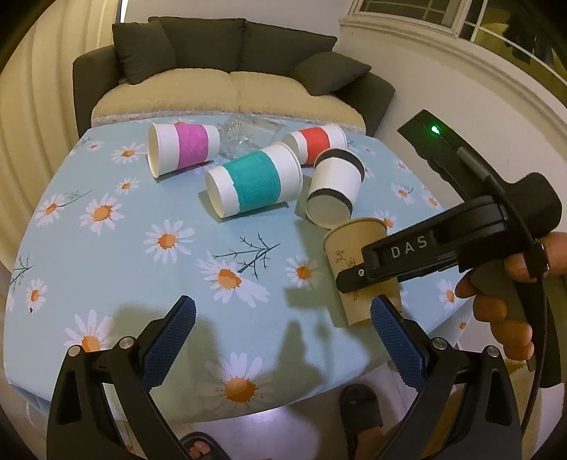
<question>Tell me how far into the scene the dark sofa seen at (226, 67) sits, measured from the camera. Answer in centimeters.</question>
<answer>87.9 centimeters</answer>
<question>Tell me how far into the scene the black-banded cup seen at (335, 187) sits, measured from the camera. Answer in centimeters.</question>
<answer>23.4 centimeters</answer>
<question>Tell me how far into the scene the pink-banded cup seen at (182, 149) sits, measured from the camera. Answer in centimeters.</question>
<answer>23.0 centimeters</answer>
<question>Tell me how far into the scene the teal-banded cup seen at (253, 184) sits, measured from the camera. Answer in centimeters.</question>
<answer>21.1 centimeters</answer>
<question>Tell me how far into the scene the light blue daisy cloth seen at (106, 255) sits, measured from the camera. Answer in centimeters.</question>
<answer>16.5 centimeters</answer>
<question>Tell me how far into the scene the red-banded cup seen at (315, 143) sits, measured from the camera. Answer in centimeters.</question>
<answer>31.0 centimeters</answer>
